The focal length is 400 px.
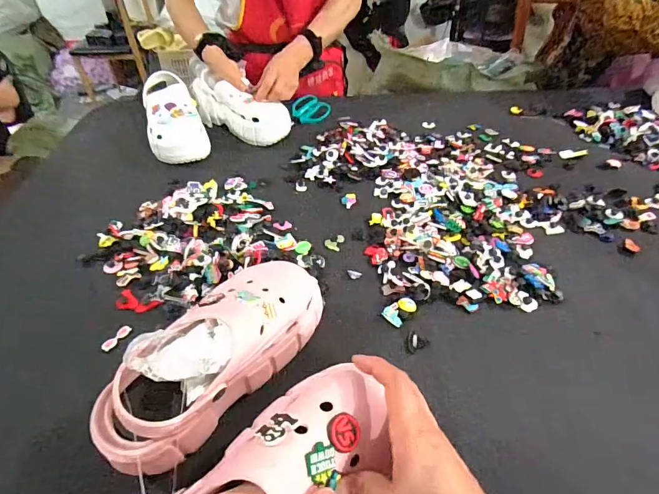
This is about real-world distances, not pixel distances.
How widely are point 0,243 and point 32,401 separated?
337 millimetres

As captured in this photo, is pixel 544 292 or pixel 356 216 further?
pixel 356 216

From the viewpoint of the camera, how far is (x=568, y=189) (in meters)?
0.693

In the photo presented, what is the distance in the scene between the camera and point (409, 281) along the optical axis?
1.796 ft

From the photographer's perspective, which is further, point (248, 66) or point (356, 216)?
point (248, 66)

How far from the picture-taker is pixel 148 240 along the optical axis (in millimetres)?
617

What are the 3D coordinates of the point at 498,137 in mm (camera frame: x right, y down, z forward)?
(354, -229, 844)

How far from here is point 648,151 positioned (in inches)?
29.98

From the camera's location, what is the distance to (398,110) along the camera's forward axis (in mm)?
940

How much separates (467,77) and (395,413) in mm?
989

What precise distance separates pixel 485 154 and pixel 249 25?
577mm

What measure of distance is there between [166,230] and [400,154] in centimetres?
44.9

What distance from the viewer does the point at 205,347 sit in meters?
0.369

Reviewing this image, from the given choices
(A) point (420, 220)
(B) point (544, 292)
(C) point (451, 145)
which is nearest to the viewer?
(B) point (544, 292)

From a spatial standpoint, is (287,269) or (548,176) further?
(548,176)

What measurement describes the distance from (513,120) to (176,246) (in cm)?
75.6

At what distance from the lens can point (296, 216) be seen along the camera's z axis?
0.665 metres

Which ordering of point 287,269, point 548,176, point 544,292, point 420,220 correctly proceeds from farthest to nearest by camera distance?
point 548,176 > point 420,220 > point 544,292 > point 287,269

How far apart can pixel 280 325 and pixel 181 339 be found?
0.317ft

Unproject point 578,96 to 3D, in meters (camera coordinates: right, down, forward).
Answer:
(0.615, -0.373, 0.997)

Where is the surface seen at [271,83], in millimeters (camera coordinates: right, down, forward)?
(-113, -320, 791)

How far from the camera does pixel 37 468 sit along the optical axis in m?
0.752

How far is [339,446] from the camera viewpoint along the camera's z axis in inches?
11.78
